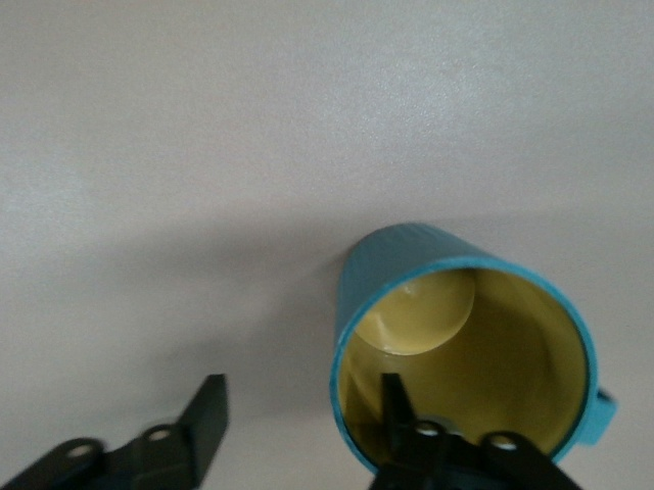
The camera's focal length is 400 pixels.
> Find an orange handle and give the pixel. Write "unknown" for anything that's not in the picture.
unknown
> Is a handle visible? Write 1 for yes and 0 for no.
1
